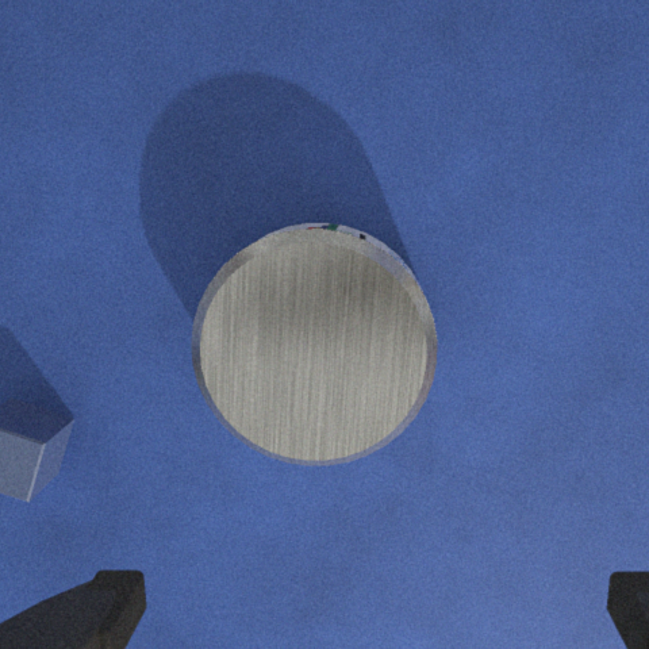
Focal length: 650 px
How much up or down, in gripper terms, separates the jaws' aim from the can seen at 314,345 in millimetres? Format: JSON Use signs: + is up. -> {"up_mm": 17}
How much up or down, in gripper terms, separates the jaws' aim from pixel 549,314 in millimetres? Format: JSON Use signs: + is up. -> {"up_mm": 20}
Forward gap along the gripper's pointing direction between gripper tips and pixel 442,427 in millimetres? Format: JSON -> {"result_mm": 143}
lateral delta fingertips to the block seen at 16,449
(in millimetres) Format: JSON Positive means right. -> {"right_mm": -132}
